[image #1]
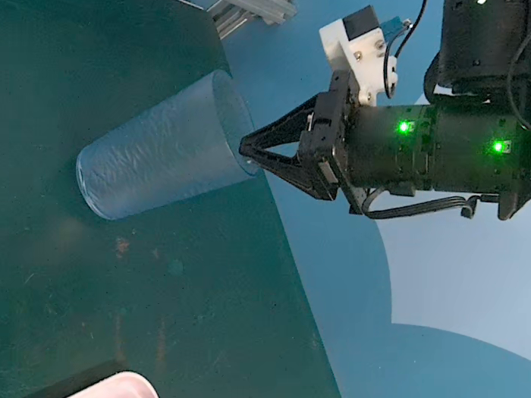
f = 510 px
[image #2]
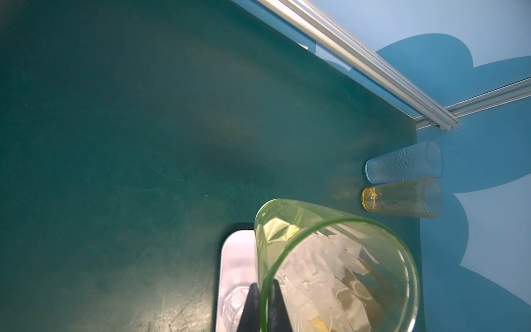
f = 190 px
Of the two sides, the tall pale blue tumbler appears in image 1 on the left.
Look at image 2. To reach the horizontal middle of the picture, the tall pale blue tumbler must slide left.
